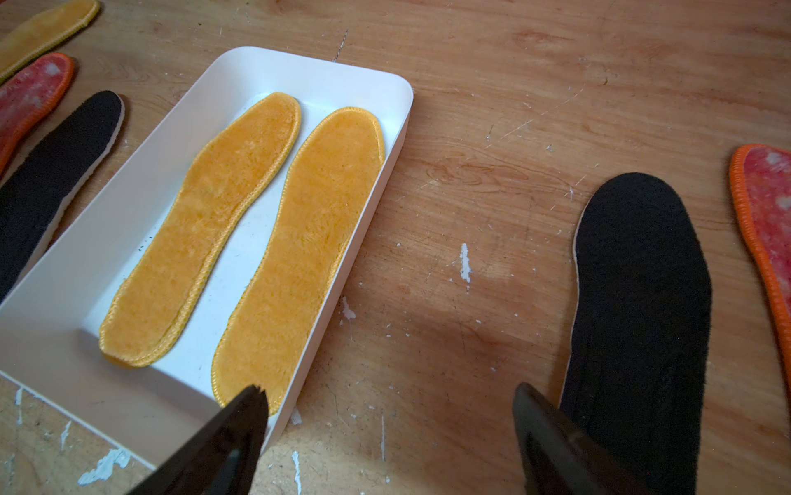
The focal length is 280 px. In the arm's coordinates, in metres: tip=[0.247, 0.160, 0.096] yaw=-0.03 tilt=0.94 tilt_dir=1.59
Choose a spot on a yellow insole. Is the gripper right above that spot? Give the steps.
Yellow insole: pixel (237, 163)
Spot straight below the gripper: (396, 397)
Gap right in the image ~ -0.135 m
Gap up in the image ~ 0.163 m
Image right, in the arm's axes = (cos(yaw), sin(yaw)) = (cos(-0.03), sin(-0.03)) = (1.000, -0.030)
Image up, in the arm's axes = (-sin(yaw), cos(yaw)) = (0.030, 1.000)
Move = gap right * image right + gap up * image up = -0.135 * (1.000, -0.030) + 0.163 * (0.030, 1.000) = (-0.130, 0.167) m
Goal = tip + move = (0.247, 0.160) + (-0.130, 0.167) = (0.117, 0.327) m
Distance to move = sqrt((-0.130)**2 + 0.167**2) = 0.212 m
Lined up (within 0.02 m)? 0.212 >= 0.02, so no
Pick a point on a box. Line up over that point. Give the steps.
Box: pixel (146, 408)
Spot straight below the gripper: (396, 397)
Gap right in the image ~ -0.151 m
Gap up in the image ~ -0.008 m
Image right, in the arm's axes = (cos(yaw), sin(yaw)) = (cos(-0.03), sin(-0.03)) = (1.000, -0.030)
Image up, in the arm's axes = (-sin(yaw), cos(yaw)) = (0.030, 1.000)
Move = gap right * image right + gap up * image up = -0.151 * (1.000, -0.030) + (-0.008) * (0.030, 1.000) = (-0.151, -0.003) m
Goal = tip + move = (0.247, 0.160) + (-0.151, -0.003) = (0.096, 0.157) m
Distance to move = sqrt((-0.151)**2 + (-0.003)**2) = 0.151 m
Lined up already (within 0.02 m)? 0.151 >= 0.02, so no
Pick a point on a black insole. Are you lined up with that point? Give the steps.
Black insole: pixel (635, 375)
Spot straight below the gripper: (396, 397)
Gap right in the image ~ 0.140 m
Gap up in the image ~ 0.011 m
Image right, in the arm's axes = (cos(yaw), sin(yaw)) = (cos(-0.03), sin(-0.03)) = (1.000, -0.030)
Image up, in the arm's axes = (-sin(yaw), cos(yaw)) = (0.030, 1.000)
Move = gap right * image right + gap up * image up = 0.140 * (1.000, -0.030) + 0.011 * (0.030, 1.000) = (0.140, 0.007) m
Goal = tip + move = (0.247, 0.160) + (0.140, 0.007) = (0.387, 0.167) m
Distance to move = sqrt(0.140**2 + 0.007**2) = 0.140 m
Lined up (within 0.02 m)? 0.140 >= 0.02, so no
